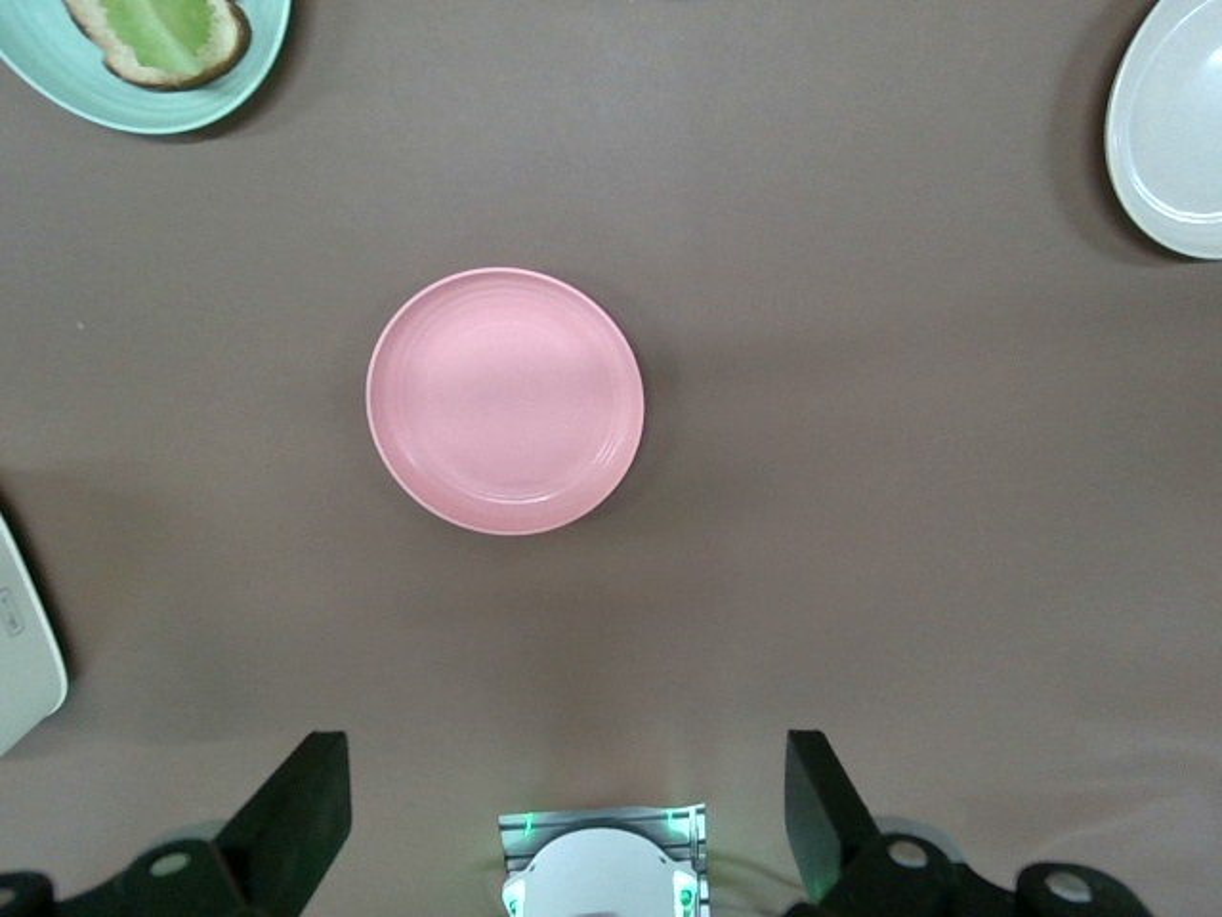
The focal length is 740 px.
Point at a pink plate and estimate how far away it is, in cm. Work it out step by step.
Location: (503, 402)
Edges: (365, 402), (644, 402)
Apparent span = 644 - 365 = 279 px
Real span ≈ 20.0 cm
Depth = focal length × real span / apparent span = 740 × 20.0 / 279 = 53.0 cm
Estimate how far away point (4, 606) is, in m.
0.562
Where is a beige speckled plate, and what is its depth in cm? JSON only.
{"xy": [1177, 123], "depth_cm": 48.7}
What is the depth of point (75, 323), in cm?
52.7
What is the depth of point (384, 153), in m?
0.494
